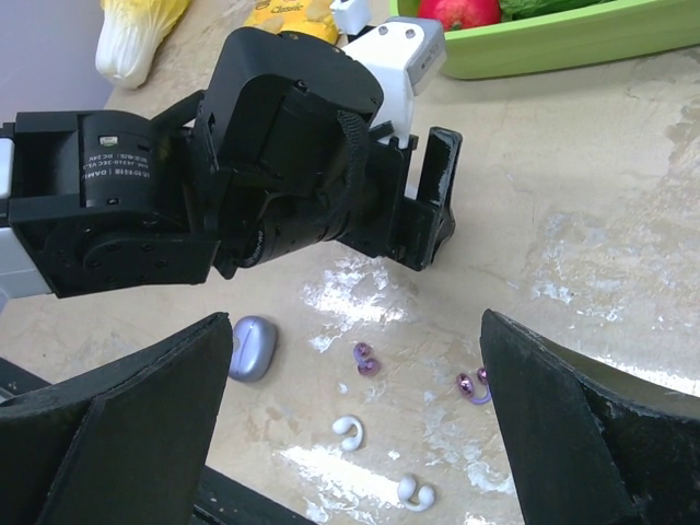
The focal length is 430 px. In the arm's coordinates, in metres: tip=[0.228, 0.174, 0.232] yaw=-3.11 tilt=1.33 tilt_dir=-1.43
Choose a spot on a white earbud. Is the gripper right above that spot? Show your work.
White earbud: at (351, 443)
Spot straight below the gripper: (475, 399)
Offset right in the picture ≈ -0.103 m
Offset up in the picture ≈ -0.029 m
Picture right, in the arm's axes = (cos(yaw), sin(yaw)) = (cos(-3.11), sin(-3.11)) = (-1.000, -0.032)
Picture up, in the arm's axes = (-sin(yaw), cos(yaw)) = (0.032, -1.000)
Move = offset right × picture right + offset up × picture up = -0.103 × (-1.000, -0.032) + (-0.029) × (0.032, -1.000) = (0.102, 0.032) m
Goal = tip + move = (0.228, 0.174) + (0.102, 0.032) = (0.330, 0.206) m
Length of the move = √(0.102² + 0.032²) = 0.107 m
Lined up (within 0.02 m)? 0.107 ≥ 0.02, so no
